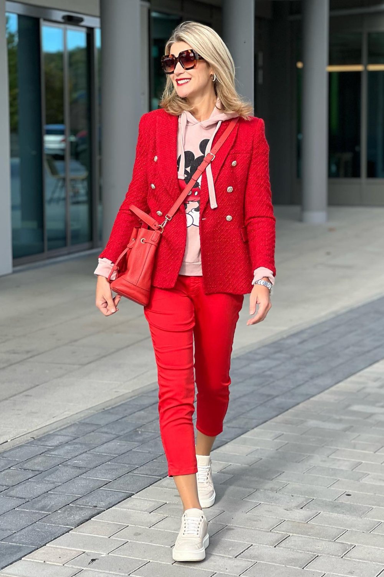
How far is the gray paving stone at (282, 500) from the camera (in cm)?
808.8
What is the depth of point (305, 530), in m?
7.376
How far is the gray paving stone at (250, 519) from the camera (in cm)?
757.0
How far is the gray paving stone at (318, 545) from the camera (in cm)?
706.6
